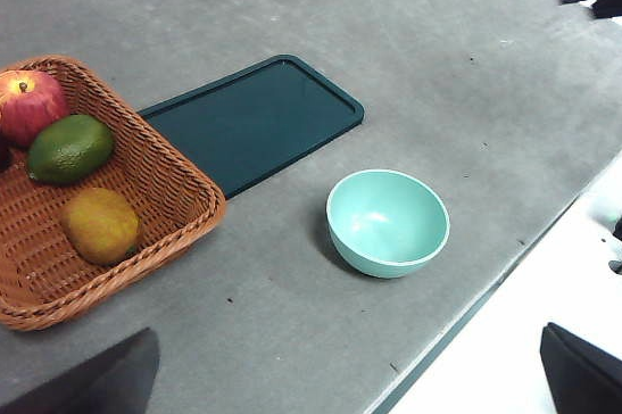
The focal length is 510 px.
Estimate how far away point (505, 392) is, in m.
0.45
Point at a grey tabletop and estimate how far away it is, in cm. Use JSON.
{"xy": [457, 79], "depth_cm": 76.5}
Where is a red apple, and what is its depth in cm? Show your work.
Pixel: (25, 105)
Opposite edges: (2, 74), (45, 127)
Size in pixels = √((45 − 2)² + (127 − 74)²) = 68 px
Physical size ≈ 6.4 cm
Distance from the camera = focal length × physical size ÷ size in pixels = 510 × 6.4 ÷ 68 = 48.0 cm
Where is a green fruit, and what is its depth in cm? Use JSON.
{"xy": [72, 147], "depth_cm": 47.9}
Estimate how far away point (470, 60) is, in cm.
80.2
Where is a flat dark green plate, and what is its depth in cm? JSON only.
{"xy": [254, 123], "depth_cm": 62.3}
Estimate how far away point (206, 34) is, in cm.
73.1
